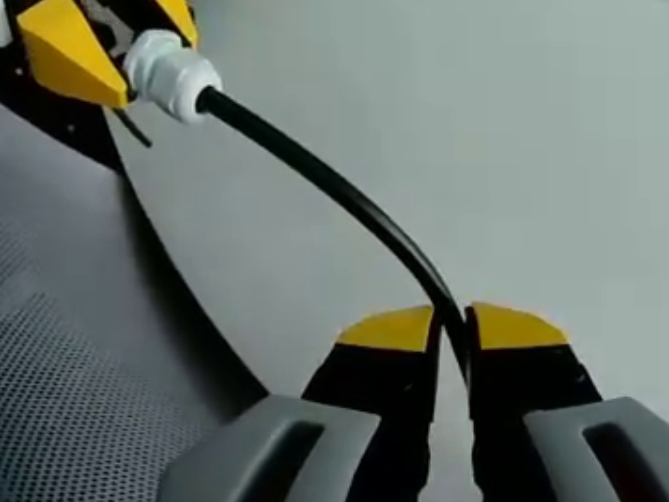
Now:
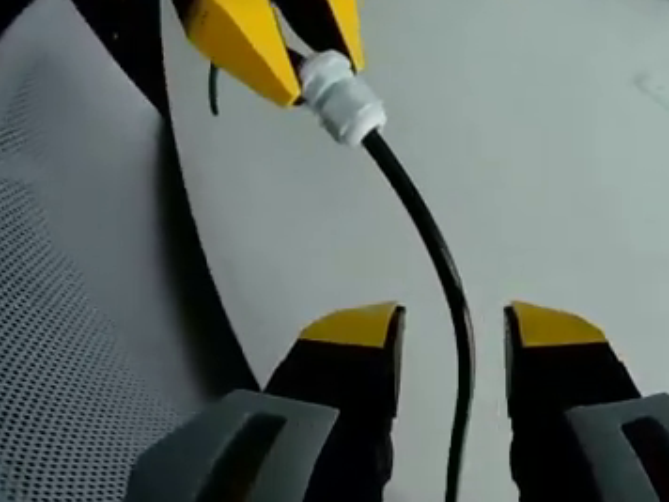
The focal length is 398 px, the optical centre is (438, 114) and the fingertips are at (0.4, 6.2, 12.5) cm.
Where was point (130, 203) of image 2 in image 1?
[112, 267]
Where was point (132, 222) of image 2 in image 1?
[119, 284]
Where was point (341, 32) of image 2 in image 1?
[165, 11]
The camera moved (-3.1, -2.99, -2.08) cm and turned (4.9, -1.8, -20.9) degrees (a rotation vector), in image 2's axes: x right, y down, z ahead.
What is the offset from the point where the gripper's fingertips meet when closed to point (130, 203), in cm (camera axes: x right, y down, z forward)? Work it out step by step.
In image 1: (112, 267)
Lens distortion: too large to triangulate
Depth by eye ≈ 22.2 cm
Right of the camera ≈ -22.6 cm
Down from the camera ≈ 6.5 cm
From the fingertips = (right, down, depth) - fingertips = (-22.6, 6.5, 22.2) - (0.4, 6.2, 12.5) = (-23.0, 0.3, 9.7) cm
Would the fingertips close on that exact spot? no
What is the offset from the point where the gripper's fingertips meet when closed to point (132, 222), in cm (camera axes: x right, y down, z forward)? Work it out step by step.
In image 1: (119, 284)
Lens distortion: too large to triangulate
Depth by eye ≈ 21.4 cm
Right of the camera ≈ -21.9 cm
Down from the camera ≈ 7.7 cm
From the fingertips = (right, down, depth) - fingertips = (-21.9, 7.7, 21.4) - (0.4, 6.2, 12.5) = (-22.3, 1.5, 8.9) cm
Would the fingertips close on that exact spot? no
